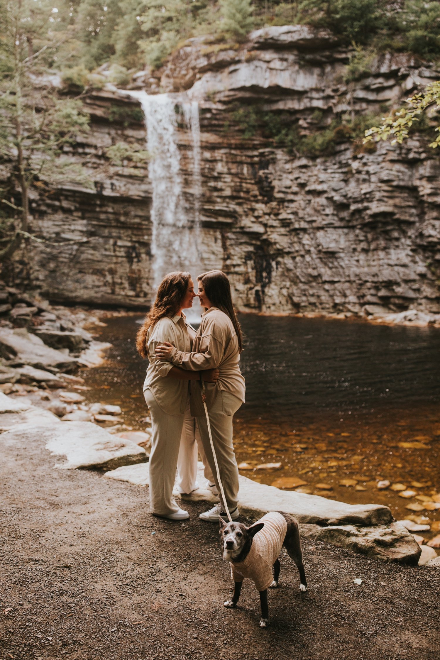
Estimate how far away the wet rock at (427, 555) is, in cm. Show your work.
Opposite edges: (421, 544), (421, 565)
Real size: about 21.9 cm
Apparent size = 565 - 544 = 21 px
Focal length: about 410 px
Distance = focal length * real size / apparent size = 410 * 21.9 / 21 = 427.6 cm
